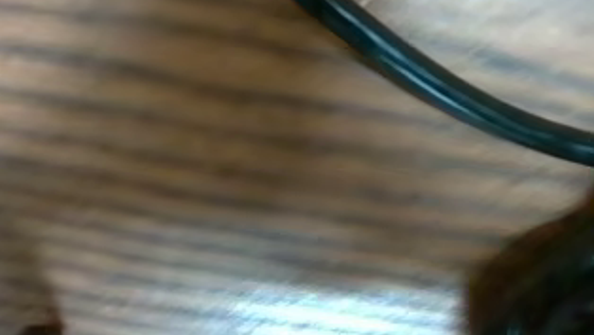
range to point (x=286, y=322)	0.100 meters.
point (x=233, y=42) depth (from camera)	0.085 meters.
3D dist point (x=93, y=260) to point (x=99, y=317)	0.010 meters.
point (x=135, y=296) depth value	0.099 meters.
